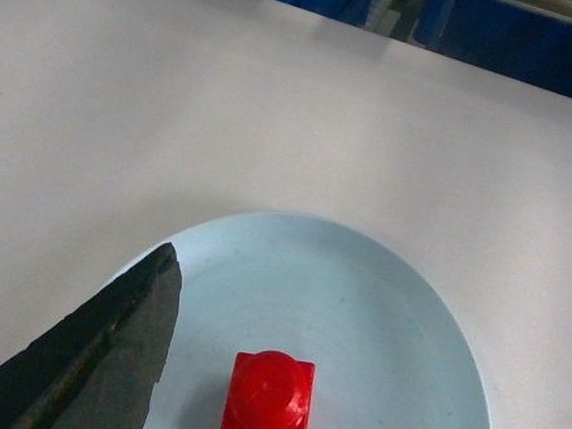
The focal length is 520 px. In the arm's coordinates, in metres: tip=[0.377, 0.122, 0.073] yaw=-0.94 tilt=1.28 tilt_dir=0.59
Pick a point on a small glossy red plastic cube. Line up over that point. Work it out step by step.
Small glossy red plastic cube: pixel (271, 386)
Going straight down, the gripper lands: below the image
Gap right in the image ≈ -0.023 m
Gap up in the image ≈ 0.013 m
Image right, in the arm's axes = (cos(yaw), sin(yaw)) = (cos(-0.94), sin(-0.94)) = (0.590, -0.808)
Image up, in the arm's axes = (-sin(yaw), cos(yaw)) = (0.808, 0.590)
Move = gap right × image right + gap up × image up = -0.023 × (0.590, -0.808) + 0.013 × (0.808, 0.590) = (-0.003, 0.026) m
Target = tip + move = (0.377, 0.122) + (-0.003, 0.026) = (0.374, 0.148) m
Distance to move = √((-0.003)² + 0.026²) = 0.026 m
Already lined up (within 0.02 m)? 0.026 ≥ 0.02, so no
